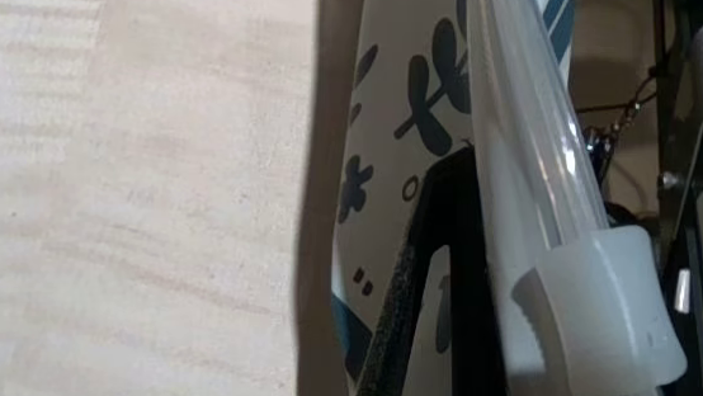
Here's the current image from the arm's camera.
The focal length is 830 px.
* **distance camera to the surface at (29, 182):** 22 centimeters
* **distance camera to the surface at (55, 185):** 22 centimeters
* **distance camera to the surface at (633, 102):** 48 centimeters
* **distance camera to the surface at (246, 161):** 24 centimeters
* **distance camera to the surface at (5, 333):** 21 centimeters
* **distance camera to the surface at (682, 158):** 41 centimeters
